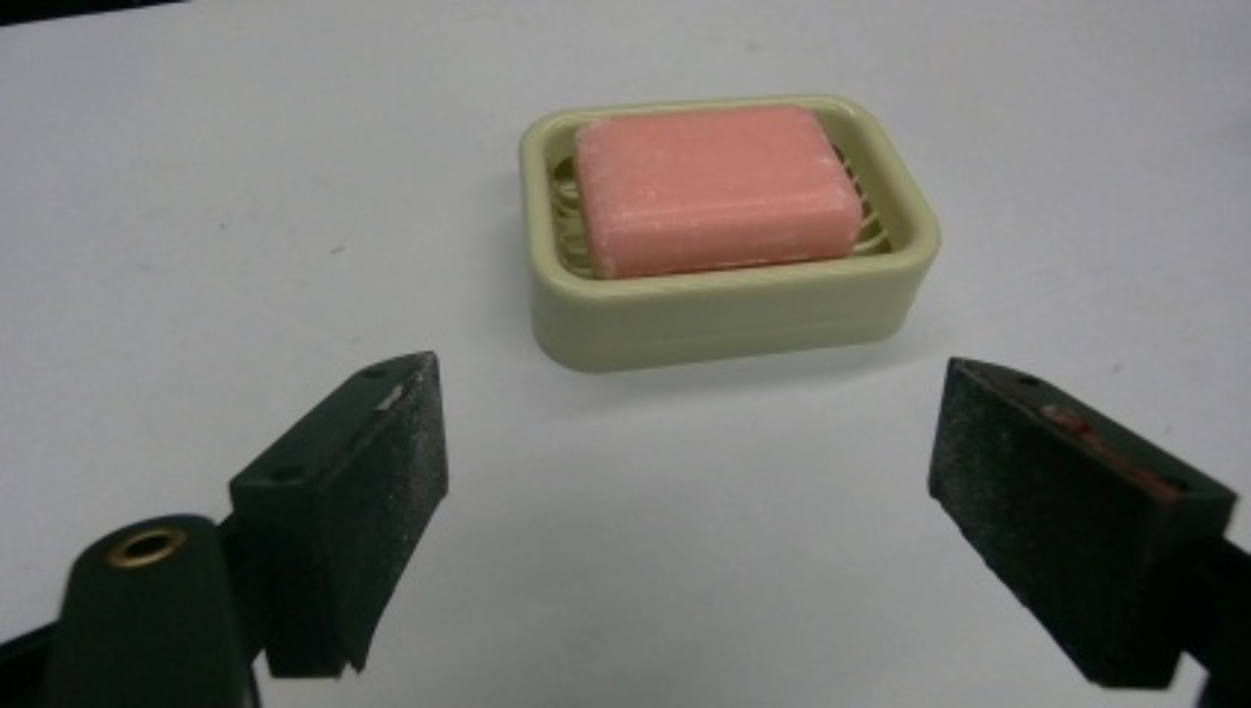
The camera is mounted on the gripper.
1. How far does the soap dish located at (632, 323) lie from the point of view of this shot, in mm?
176 millimetres.
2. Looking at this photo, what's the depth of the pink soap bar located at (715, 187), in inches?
Around 6.9 inches.
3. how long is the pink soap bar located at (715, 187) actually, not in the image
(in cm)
I'd say 7.3 centimetres.
